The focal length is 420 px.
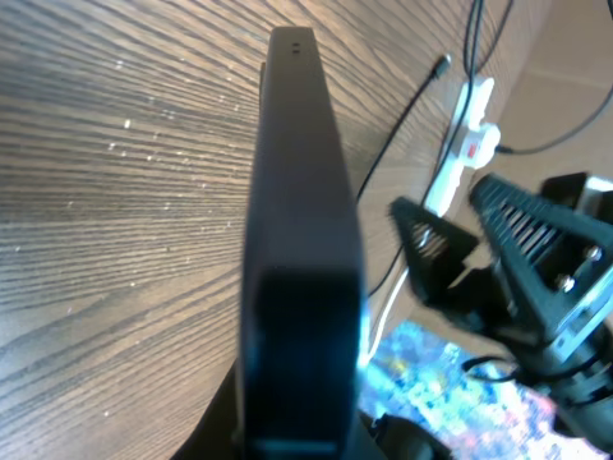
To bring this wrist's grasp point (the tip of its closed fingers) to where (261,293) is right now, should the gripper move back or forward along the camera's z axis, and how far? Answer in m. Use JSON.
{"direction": "back", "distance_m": 0.048}

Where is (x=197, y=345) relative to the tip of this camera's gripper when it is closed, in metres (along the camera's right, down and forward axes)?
(-0.063, 0.043, 0.176)

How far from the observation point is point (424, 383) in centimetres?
104.8

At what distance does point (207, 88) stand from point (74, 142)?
0.220 ft

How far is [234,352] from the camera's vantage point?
319 millimetres

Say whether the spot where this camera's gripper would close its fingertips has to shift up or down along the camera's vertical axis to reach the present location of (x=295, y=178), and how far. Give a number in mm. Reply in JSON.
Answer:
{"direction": "up", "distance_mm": 41}

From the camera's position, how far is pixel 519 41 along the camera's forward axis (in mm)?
739

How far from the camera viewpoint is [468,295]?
30.9 centimetres

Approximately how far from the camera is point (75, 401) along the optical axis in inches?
7.75

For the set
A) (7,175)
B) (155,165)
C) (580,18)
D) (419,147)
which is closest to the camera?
(7,175)

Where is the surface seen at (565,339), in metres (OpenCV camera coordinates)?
(0.131, 0.056, 0.223)

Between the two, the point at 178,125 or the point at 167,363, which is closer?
the point at 178,125

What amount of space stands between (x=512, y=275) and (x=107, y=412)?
22.8cm

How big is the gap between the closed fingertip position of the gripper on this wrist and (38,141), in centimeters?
11.0

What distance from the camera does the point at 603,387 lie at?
266mm

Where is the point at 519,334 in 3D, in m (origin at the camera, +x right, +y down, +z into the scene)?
(0.126, 0.062, 0.260)

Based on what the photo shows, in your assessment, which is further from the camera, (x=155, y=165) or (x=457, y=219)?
(x=457, y=219)

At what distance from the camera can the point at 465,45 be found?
0.486 meters

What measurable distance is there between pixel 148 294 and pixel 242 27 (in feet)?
0.459

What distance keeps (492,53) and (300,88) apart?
616 mm

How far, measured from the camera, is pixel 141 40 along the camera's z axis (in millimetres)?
149

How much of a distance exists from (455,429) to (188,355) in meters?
0.943

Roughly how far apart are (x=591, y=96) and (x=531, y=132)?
0.371 ft

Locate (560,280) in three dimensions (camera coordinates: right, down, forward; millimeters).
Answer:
(128, 26, 222)

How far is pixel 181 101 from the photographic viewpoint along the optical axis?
178mm

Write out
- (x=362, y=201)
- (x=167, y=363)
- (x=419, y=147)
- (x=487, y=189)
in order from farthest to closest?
(x=419, y=147) > (x=362, y=201) > (x=167, y=363) > (x=487, y=189)

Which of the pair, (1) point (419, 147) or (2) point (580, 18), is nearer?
(1) point (419, 147)
